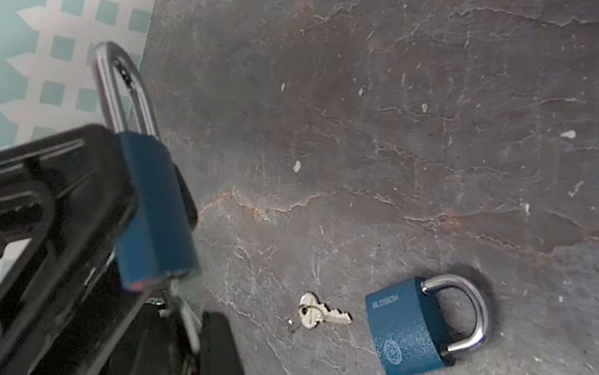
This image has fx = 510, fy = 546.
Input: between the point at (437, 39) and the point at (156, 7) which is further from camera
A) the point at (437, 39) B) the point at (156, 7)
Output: B
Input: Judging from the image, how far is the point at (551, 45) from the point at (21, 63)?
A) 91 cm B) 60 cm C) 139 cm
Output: B
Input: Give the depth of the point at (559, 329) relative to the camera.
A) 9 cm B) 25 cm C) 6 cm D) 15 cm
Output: B
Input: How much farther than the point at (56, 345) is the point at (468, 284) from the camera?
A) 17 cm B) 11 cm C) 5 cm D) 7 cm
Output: A
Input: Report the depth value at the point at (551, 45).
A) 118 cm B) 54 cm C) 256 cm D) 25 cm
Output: D
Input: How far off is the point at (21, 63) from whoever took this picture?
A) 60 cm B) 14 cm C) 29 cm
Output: A
